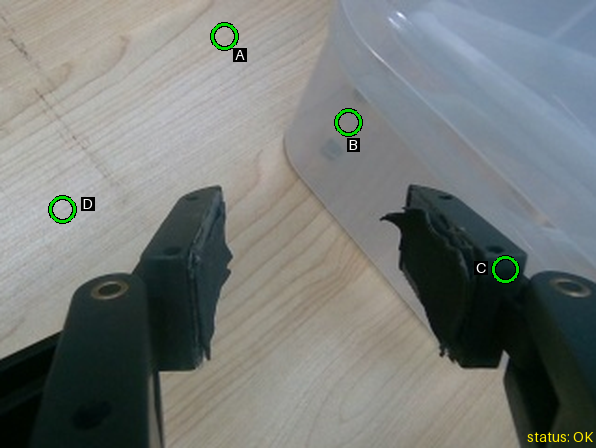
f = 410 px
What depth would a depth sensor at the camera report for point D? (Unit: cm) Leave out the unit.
18.6

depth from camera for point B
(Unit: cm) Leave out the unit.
16.2

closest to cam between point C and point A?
point C

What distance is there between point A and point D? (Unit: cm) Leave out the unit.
13.2

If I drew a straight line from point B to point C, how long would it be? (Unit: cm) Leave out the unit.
9.9

